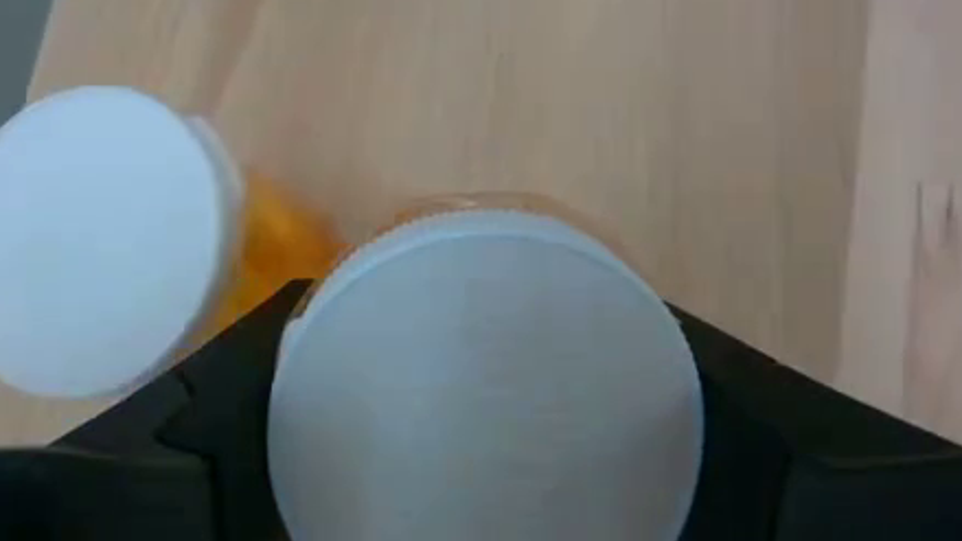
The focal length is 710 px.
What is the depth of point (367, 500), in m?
0.073
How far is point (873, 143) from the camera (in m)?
0.273
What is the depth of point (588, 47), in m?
0.156
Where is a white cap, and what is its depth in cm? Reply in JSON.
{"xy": [487, 401], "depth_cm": 7.2}
